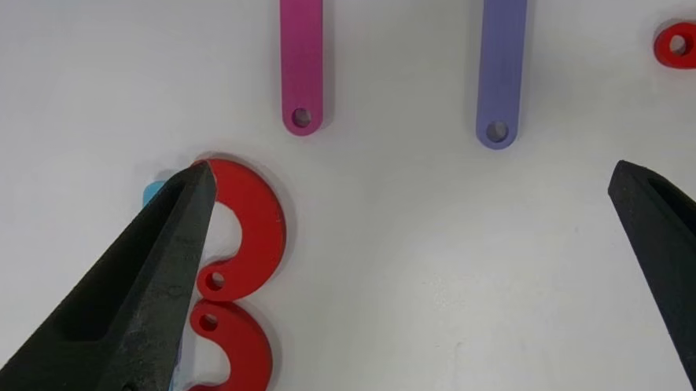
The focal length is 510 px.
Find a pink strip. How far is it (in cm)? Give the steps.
Pixel: (297, 103)
Edge pixels: (280, 28), (321, 28)
Size in the image = 321 - 280 = 41 px
True size ≈ 1.8 cm
Distance = focal length · true size / size in the image = 510 · 1.8 / 41 = 22.4 cm
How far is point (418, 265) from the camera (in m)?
0.25
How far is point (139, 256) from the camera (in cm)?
9.2
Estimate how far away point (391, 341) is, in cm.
25.9
